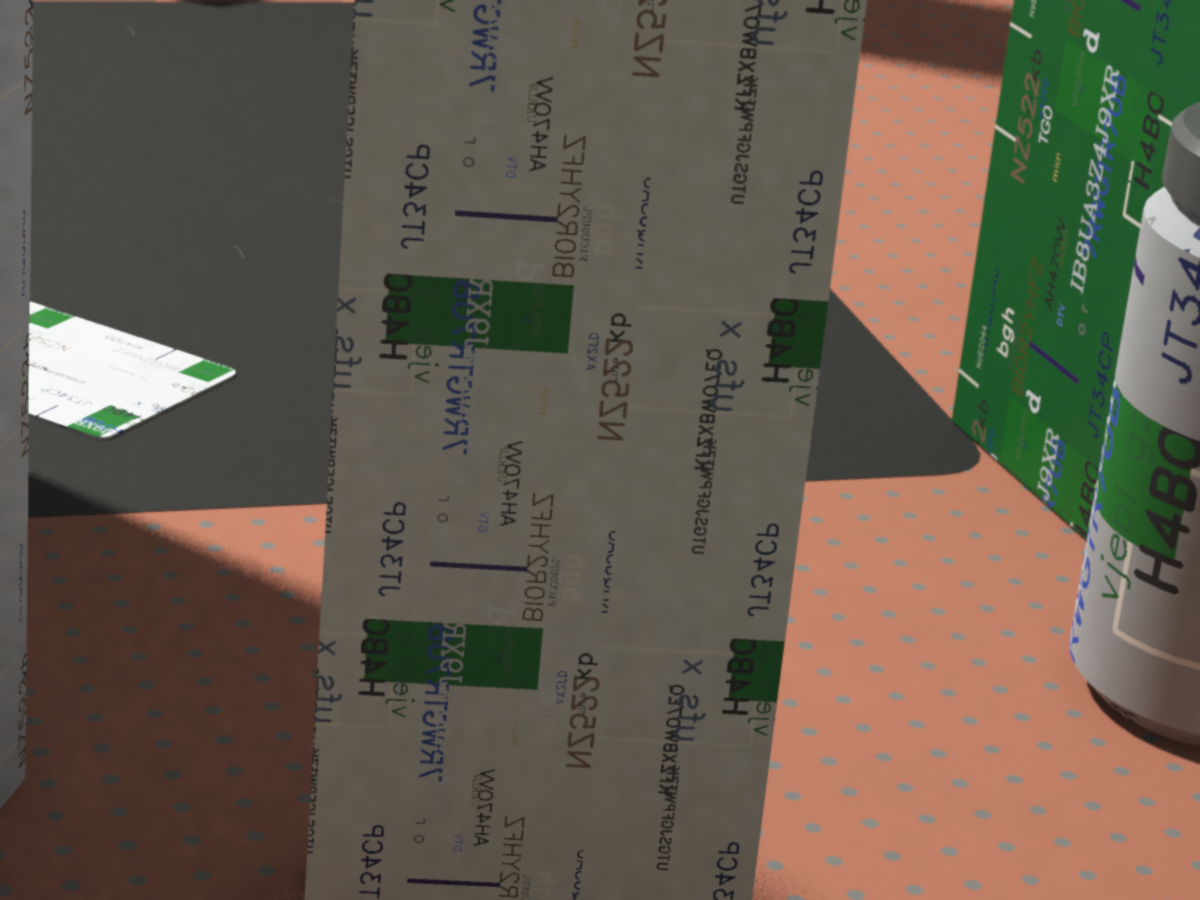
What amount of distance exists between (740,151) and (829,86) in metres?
0.015

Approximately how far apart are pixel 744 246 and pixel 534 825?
10.1 centimetres

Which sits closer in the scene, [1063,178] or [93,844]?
[93,844]

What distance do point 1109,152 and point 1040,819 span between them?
0.172 metres

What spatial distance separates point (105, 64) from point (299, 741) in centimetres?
43.2

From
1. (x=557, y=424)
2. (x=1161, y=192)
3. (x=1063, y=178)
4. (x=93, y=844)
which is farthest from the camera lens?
(x=1063, y=178)

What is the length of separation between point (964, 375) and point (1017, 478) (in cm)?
3.5

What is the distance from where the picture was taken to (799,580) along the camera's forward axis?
2.235 ft

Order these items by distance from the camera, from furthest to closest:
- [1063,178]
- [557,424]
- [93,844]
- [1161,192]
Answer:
1. [1063,178]
2. [1161,192]
3. [93,844]
4. [557,424]

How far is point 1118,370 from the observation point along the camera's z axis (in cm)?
62.1

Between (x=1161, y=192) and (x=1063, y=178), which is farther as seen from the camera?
(x=1063, y=178)

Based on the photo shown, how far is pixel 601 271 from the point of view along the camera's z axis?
1.419ft

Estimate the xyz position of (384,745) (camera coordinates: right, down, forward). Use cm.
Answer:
(-3.3, 4.5, 46.3)

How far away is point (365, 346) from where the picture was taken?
17.15 inches

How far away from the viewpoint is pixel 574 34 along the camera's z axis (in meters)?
0.418

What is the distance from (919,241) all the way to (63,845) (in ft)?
1.345

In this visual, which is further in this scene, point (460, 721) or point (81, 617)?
point (81, 617)

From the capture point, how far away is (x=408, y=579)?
0.452 meters

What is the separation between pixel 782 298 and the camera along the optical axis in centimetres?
43.6

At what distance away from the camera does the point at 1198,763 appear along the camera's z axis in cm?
62.1

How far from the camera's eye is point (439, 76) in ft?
1.376

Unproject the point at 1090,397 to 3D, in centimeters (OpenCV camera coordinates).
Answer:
(11.4, -1.2, 70.5)

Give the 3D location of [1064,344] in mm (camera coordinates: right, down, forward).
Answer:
(110, -25, 714)
